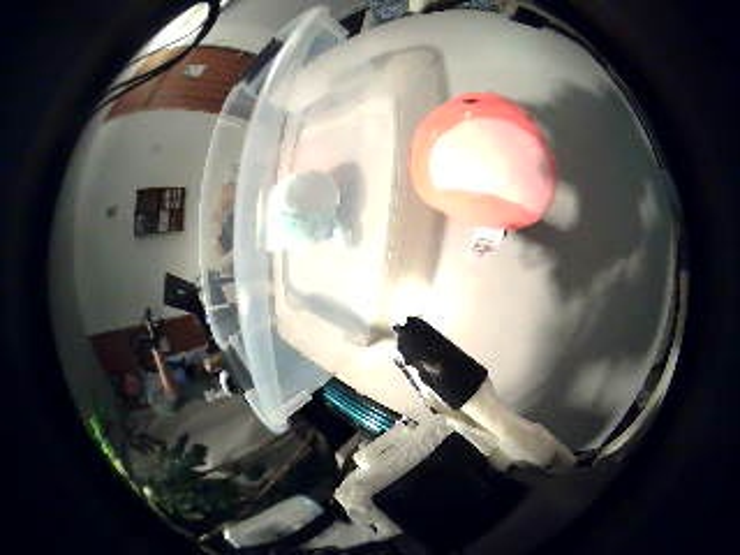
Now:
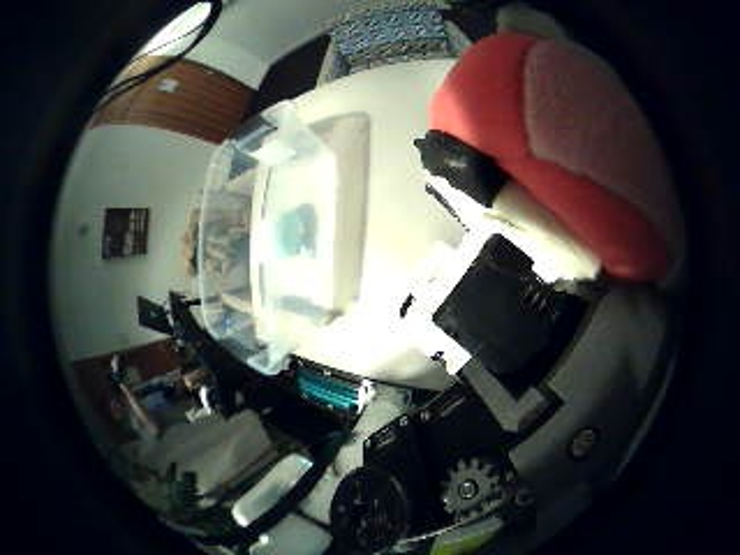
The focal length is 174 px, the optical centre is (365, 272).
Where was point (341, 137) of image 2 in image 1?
[397, 76]
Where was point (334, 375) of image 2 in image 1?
[366, 396]
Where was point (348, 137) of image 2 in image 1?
[406, 77]
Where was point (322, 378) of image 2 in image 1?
[352, 395]
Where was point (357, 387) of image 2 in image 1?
[393, 415]
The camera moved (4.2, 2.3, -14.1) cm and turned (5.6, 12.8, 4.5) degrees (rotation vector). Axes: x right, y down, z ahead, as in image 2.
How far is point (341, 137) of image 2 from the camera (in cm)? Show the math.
Match in image 1: (397, 76)
Lens distortion: too large to triangulate
Depth by eye ≈ 34.8 cm
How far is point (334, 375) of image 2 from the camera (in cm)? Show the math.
Match in image 1: (366, 396)
Lens distortion: too large to triangulate
Depth by eye ≈ 45.5 cm
